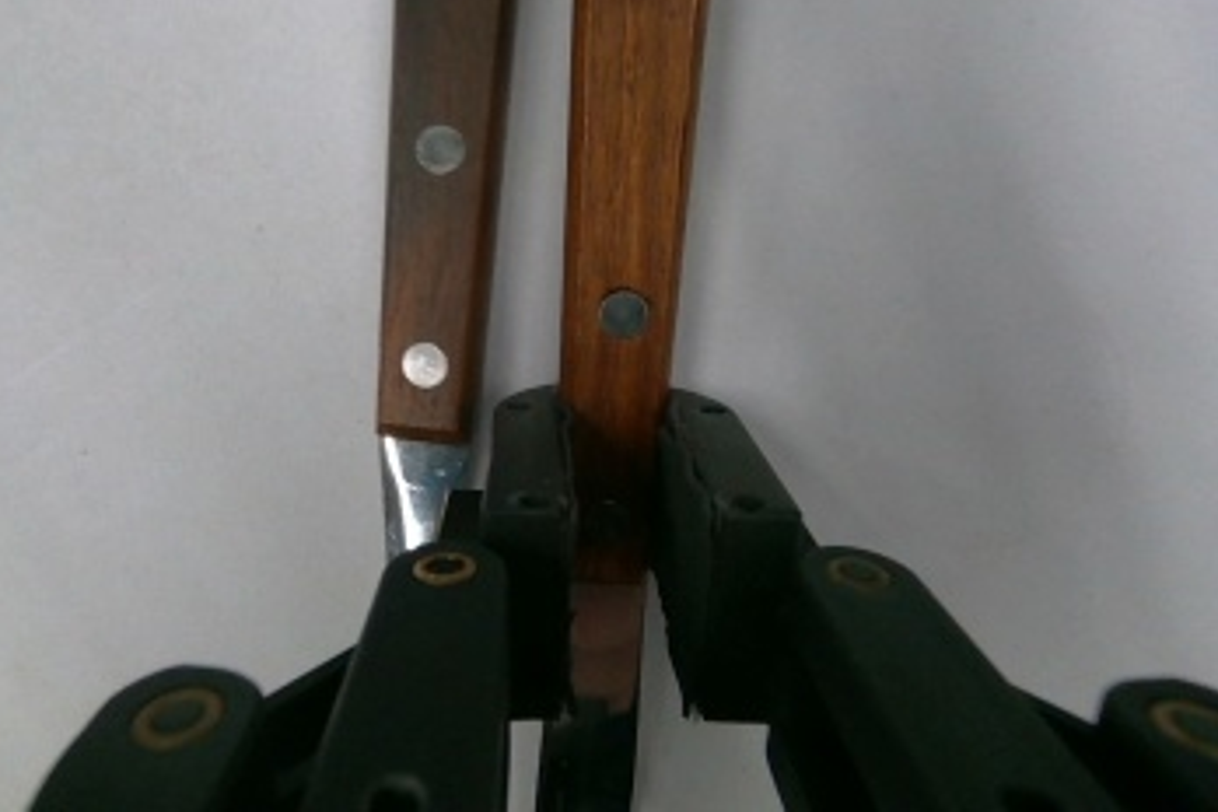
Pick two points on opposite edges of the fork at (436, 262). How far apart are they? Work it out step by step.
Real size ≈ 1.3 cm
Opposite edges: (385, 259), (487, 266)
Size in pixels = √((487 - 385)² + (266 - 259)²) = 102 px
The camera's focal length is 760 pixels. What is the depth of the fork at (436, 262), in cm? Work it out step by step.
Depth = focal length × real size / size in pixels = 760 × 1.3 / 102 = 9.7 cm
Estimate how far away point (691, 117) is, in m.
0.08
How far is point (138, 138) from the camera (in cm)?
10.3
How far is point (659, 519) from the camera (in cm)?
8.6
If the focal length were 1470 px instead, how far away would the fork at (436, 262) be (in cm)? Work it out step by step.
Depth = focal length × real size / size in pixels = 1470 × 1.3 / 102 = 18.7 cm
